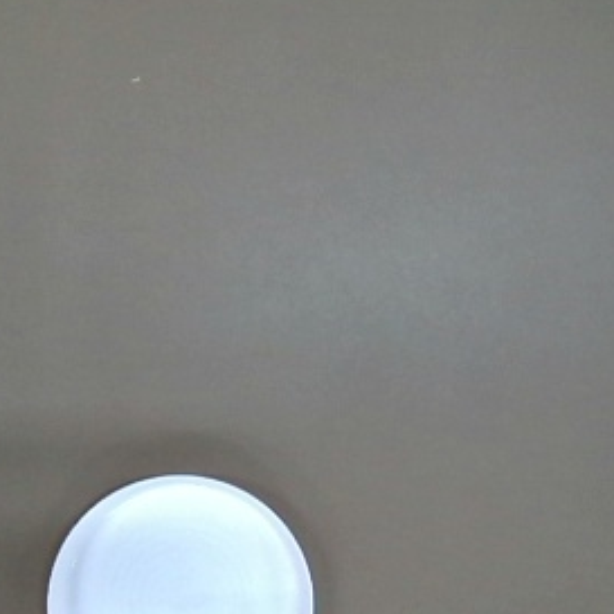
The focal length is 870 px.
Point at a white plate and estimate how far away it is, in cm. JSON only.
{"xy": [181, 572], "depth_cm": 61.6}
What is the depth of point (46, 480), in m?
0.61
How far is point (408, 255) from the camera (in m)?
0.61
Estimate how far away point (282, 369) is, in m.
0.61
